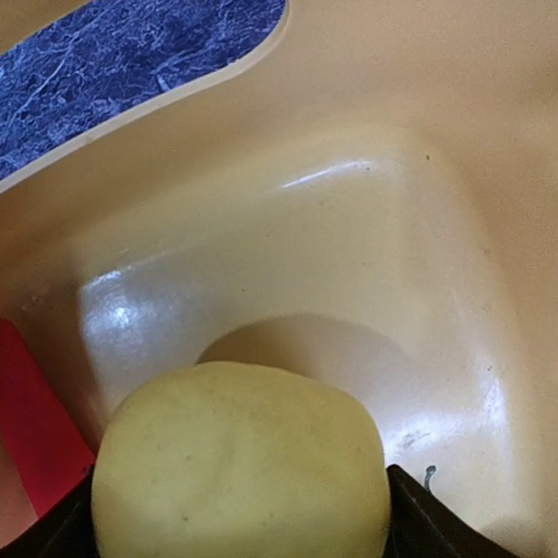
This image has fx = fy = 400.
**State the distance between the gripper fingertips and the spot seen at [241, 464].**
Approximately 3.2 centimetres.

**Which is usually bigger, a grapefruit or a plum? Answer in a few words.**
A grapefruit

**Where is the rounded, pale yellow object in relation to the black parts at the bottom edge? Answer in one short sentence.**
The rounded yellow object is between the black parts.

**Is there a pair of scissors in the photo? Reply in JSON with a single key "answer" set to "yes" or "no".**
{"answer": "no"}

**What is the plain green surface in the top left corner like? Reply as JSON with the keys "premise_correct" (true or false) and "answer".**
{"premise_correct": false, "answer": "The surface in the top left corner is not plain green; it is blue with a pale, streaky pattern."}

